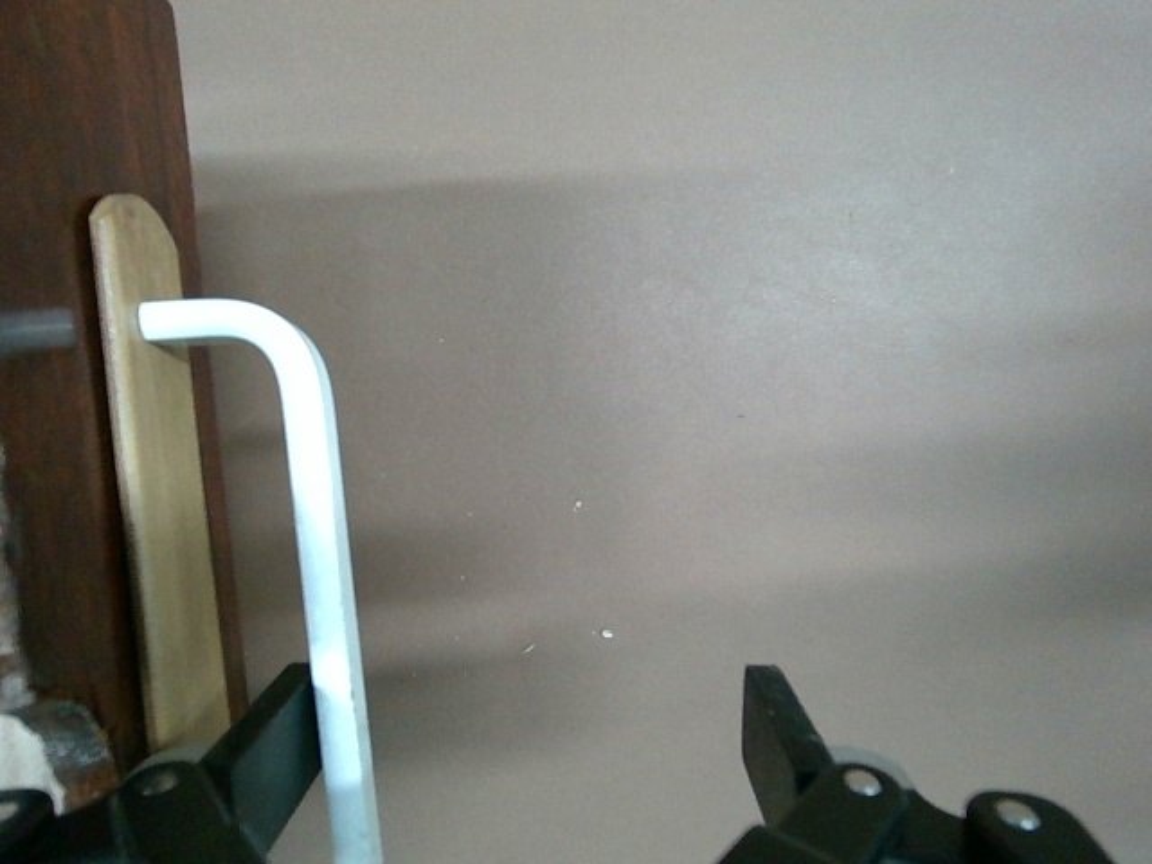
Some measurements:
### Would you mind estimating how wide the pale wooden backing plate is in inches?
0.6

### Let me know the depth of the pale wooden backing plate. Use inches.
5.5

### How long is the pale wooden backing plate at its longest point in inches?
4.4

